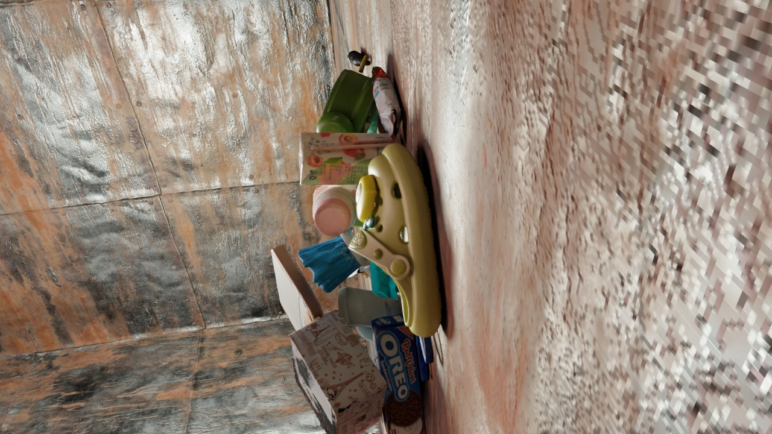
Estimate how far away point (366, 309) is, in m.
0.84
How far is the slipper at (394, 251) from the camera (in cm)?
53.1
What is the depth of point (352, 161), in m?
0.63
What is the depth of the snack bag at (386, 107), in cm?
64.2
